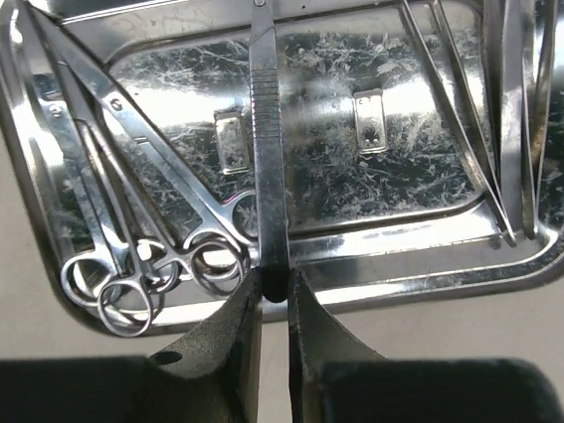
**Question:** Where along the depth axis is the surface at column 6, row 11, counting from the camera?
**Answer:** 15.9 cm.

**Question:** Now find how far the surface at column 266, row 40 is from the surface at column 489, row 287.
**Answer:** 14.5 cm.

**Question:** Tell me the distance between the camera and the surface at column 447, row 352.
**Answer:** 18.6 cm.

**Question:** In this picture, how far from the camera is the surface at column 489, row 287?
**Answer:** 17.3 cm.

